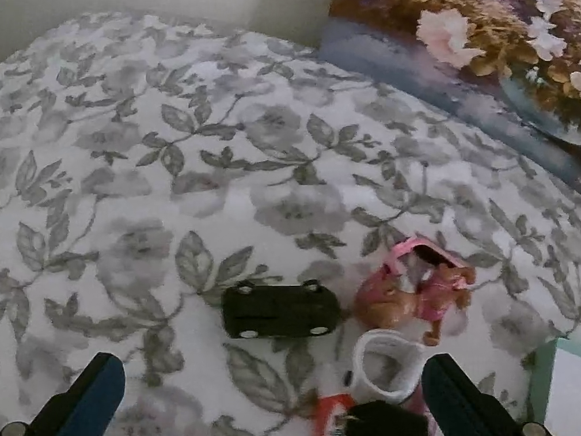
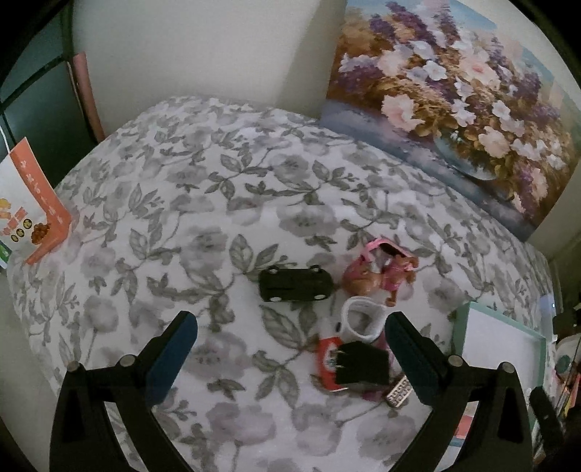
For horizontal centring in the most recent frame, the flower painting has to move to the left.
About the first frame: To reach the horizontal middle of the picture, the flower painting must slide left.
